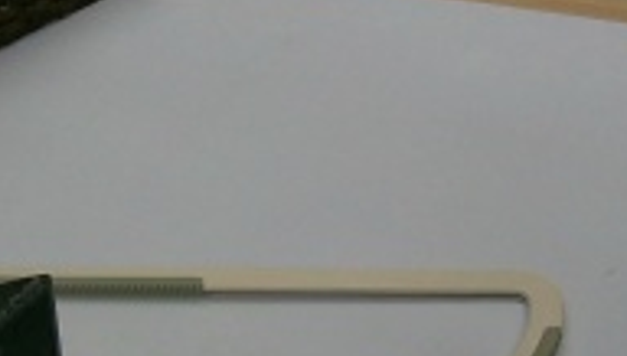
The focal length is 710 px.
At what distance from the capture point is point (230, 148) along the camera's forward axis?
365 mm

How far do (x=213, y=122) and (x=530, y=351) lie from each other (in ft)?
0.720

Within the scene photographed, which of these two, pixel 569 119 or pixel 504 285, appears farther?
pixel 569 119

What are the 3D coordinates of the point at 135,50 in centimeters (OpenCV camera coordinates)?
(-11.7, -8.2, 47.9)

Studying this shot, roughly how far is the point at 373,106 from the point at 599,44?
0.466 feet

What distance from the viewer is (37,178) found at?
0.360 meters

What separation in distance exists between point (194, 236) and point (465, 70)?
0.190 m

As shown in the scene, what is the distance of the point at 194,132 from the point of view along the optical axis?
0.383m

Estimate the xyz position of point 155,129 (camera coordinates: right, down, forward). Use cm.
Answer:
(-8.5, -2.6, 39.0)

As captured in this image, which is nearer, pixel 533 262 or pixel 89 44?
pixel 533 262

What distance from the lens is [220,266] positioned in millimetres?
290

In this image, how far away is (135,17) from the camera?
0.525 m

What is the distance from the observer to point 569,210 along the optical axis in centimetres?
29.6

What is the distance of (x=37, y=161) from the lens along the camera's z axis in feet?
1.228

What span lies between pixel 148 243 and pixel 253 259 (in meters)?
0.049

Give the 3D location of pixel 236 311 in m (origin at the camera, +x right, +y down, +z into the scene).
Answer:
(-0.029, 0.051, 0.268)

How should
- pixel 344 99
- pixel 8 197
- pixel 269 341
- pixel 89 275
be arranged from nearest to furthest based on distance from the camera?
pixel 269 341 → pixel 89 275 → pixel 8 197 → pixel 344 99

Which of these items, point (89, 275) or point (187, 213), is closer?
point (89, 275)

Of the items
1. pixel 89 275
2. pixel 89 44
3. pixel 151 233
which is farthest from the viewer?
pixel 89 44

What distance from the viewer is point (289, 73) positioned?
42.7 centimetres

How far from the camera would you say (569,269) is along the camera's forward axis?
0.268 metres

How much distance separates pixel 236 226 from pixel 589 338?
151 mm

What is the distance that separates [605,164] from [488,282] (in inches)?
3.88
